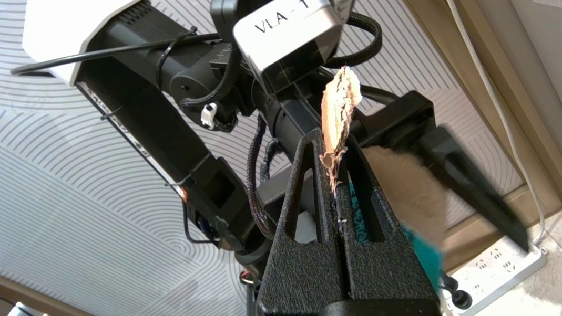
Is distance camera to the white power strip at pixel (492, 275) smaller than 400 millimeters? No.
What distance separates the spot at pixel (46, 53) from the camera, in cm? 32.1 centimeters.
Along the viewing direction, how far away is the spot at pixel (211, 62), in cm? 28.8 centimeters.
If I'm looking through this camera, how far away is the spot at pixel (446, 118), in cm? 62.7 centimeters.
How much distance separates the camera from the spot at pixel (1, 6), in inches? 20.7 inches.
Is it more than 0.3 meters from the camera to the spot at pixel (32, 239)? Yes.
